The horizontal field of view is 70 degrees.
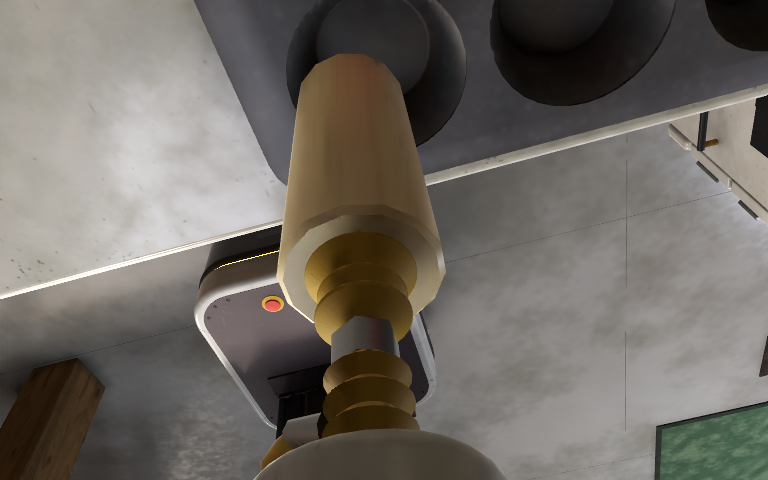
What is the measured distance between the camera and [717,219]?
147.5 cm

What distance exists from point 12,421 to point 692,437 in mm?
2268

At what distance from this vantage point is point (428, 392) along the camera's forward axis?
1430mm

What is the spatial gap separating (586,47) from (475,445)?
2002 mm

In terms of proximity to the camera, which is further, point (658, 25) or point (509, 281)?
point (509, 281)

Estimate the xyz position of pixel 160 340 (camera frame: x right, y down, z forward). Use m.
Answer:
(-0.646, 0.290, 1.596)

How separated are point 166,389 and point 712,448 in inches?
80.36

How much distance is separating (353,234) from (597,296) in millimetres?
1639

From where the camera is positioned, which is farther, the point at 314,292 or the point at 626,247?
the point at 626,247

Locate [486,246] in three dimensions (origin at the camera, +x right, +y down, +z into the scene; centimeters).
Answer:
(27.3, 1.7, 147.3)

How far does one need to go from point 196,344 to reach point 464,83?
1.56 metres

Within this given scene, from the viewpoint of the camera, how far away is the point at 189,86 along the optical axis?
0.24m

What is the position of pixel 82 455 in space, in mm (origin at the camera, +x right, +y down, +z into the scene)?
(-1038, 742, 1902)

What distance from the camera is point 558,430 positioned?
2.02 metres

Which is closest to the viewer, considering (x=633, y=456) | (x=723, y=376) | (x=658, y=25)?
(x=658, y=25)

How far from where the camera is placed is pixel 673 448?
213.8cm

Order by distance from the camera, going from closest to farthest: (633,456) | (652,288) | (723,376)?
(652,288) < (723,376) < (633,456)

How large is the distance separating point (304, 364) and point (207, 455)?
0.89 meters

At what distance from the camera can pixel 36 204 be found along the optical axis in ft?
0.90

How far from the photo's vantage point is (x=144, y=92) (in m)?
0.24

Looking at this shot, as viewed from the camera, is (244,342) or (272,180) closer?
(272,180)

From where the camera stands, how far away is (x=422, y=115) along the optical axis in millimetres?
241

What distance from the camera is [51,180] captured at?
0.27 meters
